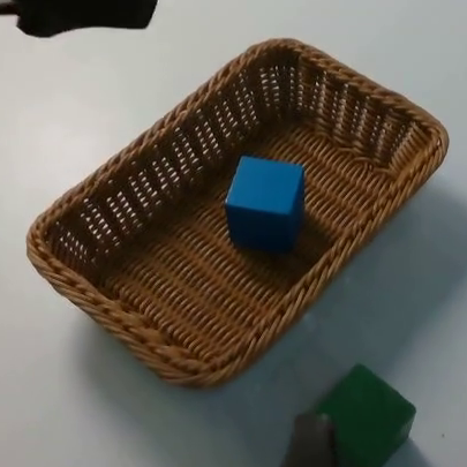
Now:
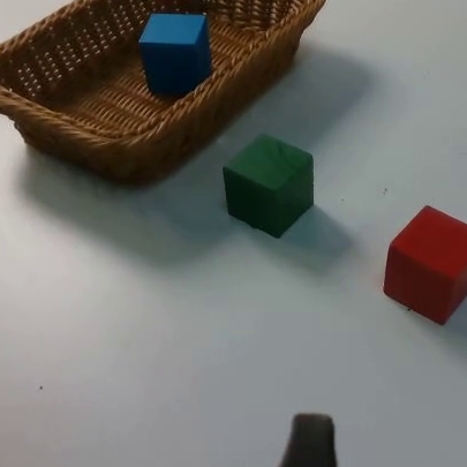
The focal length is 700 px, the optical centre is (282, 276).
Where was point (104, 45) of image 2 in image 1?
[184, 170]
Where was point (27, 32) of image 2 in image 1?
[98, 175]
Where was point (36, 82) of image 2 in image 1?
[106, 227]
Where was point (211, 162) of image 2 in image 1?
[295, 349]
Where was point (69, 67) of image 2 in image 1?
[144, 203]
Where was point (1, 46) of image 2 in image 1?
[69, 196]
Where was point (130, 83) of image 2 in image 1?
[212, 225]
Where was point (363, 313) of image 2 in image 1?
out of view
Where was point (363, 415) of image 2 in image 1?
out of view
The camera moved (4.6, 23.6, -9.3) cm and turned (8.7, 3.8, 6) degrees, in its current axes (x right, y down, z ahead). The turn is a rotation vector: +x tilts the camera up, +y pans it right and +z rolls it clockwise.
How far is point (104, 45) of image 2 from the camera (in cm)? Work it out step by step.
In image 1: (184, 170)
Lens distortion: small
Corrected for the turn = (184, 170) rotated by (-8.7, -3.8, -6) degrees = (132, 290)
Shift in y = 290 − 45 = 245 px
Pixels from centre = 290 − 276 = 14 px
Depth = (focal length × move down − pixels from centre × move ahead) ÷ shift = (700 × 23.6 − 14 × (-9.3)) ÷ 245 = (16520 − (-130.2)) ÷ 245 = 16650.2 ÷ 245 = 68.0 cm
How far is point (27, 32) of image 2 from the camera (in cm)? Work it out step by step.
In image 1: (98, 175)
Lens distortion: small
Corrected for the turn = (98, 175) rotated by (-8.7, -3.8, -6) degrees = (45, 303)
Shift in y = 303 − 32 = 271 px
Pixels from centre = 303 − 276 = 27 px
Depth = (focal length × move down − pixels from centre × move ahead) ÷ shift = (700 × 23.6 − 27 × (-9.3)) ÷ 271 = (16520 − (-251.1)) ÷ 271 = 16771.1 ÷ 271 = 61.9 cm
